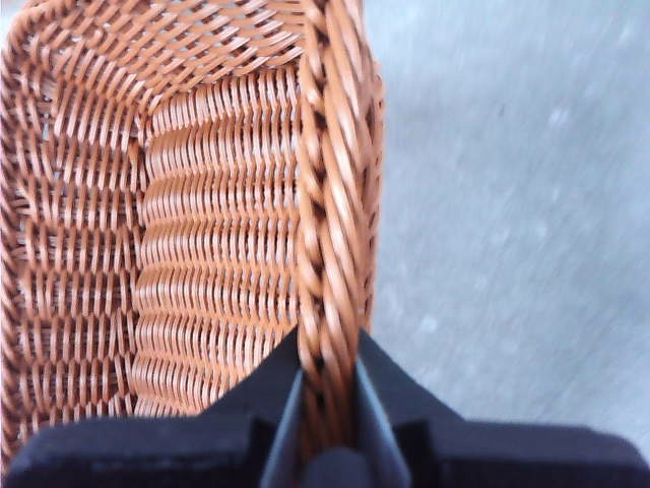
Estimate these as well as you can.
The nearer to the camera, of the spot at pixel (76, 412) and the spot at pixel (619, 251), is the spot at pixel (76, 412).
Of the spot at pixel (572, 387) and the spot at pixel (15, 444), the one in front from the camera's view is the spot at pixel (15, 444).
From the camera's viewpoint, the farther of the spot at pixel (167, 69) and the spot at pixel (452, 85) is the spot at pixel (452, 85).
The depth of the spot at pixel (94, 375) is 0.22 m.
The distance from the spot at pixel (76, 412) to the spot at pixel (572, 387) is 0.28 m.
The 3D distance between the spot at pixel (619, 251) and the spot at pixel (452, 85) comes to 0.18 m.
